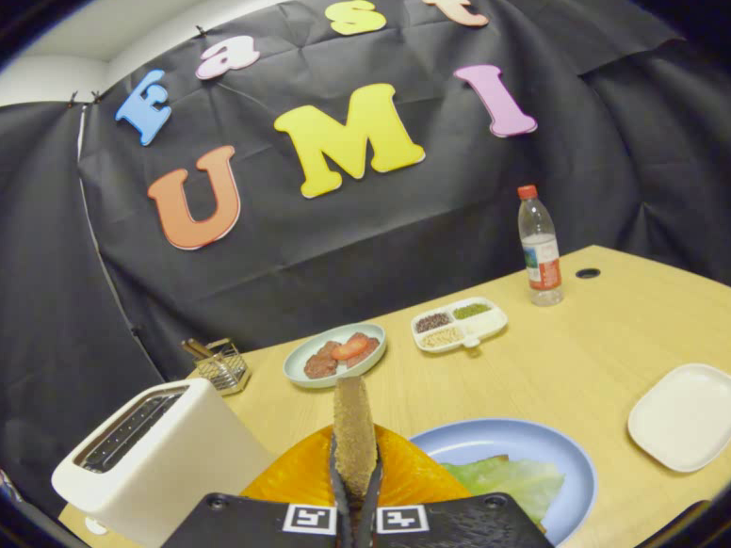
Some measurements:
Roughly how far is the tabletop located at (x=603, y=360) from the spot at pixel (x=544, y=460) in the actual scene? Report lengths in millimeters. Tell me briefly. About 183 mm, straight-line.
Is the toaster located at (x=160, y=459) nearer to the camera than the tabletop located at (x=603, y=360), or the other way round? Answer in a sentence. It's the toaster.
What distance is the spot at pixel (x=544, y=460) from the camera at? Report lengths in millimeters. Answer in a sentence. That's 164 mm.
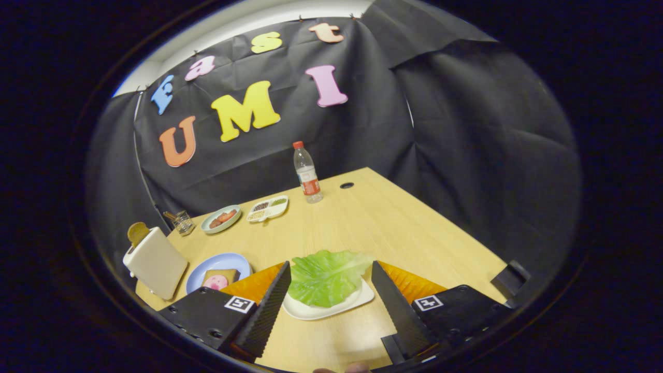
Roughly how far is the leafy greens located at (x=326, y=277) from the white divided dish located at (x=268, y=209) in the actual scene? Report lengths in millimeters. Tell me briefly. About 418 mm, straight-line.
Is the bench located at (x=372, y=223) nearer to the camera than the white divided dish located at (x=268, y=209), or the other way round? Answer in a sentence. It's the bench.
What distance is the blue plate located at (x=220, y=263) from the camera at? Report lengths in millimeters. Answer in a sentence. That's 307 mm.
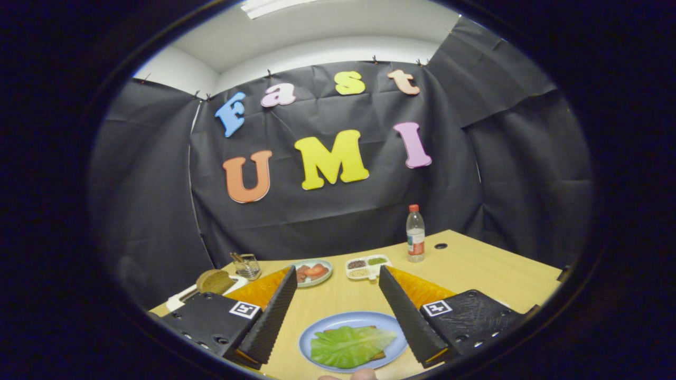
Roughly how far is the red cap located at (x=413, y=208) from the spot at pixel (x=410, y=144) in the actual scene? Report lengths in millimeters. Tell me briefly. About 540 mm, straight-line.
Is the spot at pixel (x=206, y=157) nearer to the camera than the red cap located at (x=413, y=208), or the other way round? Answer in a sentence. It's the red cap located at (x=413, y=208).
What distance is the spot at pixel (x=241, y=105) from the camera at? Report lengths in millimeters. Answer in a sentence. That's 841 mm.
